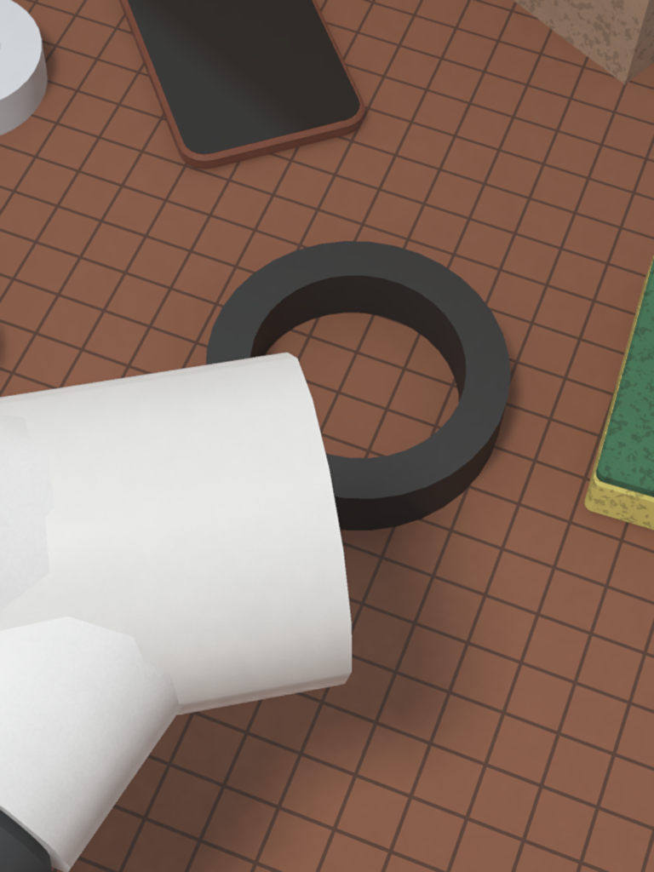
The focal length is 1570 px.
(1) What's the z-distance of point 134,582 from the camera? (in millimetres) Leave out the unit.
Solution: 338
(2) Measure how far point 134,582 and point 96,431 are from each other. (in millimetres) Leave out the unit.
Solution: 36
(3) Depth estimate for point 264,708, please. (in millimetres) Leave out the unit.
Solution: 510
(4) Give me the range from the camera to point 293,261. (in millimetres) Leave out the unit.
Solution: 570
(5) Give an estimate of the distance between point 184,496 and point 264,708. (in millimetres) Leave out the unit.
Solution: 186
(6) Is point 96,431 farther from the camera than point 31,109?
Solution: no
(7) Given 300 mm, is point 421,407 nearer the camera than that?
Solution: no
